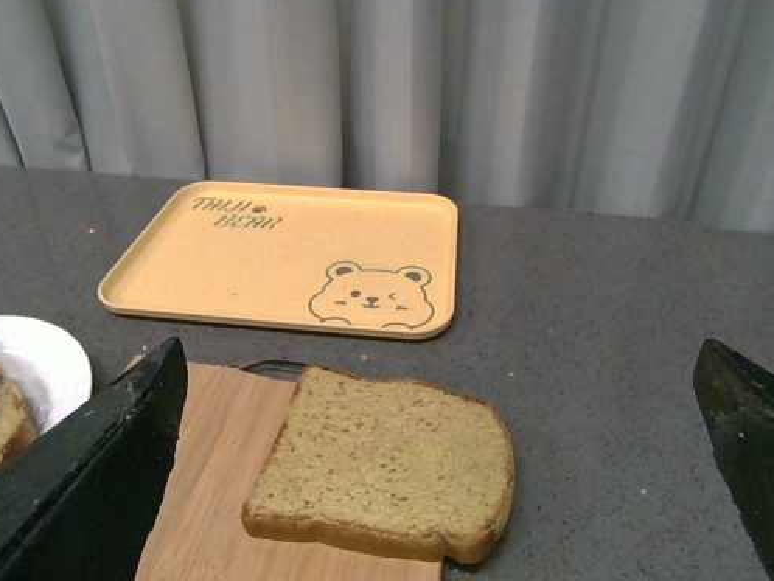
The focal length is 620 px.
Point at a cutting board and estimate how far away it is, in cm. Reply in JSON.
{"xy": [237, 409], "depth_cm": 40.6}
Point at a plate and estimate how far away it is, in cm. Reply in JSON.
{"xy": [36, 351], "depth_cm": 45.3}
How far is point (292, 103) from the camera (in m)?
0.658
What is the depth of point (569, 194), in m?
0.715
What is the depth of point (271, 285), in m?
0.561
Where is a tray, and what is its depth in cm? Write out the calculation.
Position in the image: (339, 261)
Edges: (127, 248), (454, 268)
Size in pixels = √((454 - 127)² + (268 - 248)²) = 328 px
True size ≈ 31.1 cm
Distance = focal length × true size / size in pixels = 620 × 31.1 / 328 = 58.8 cm
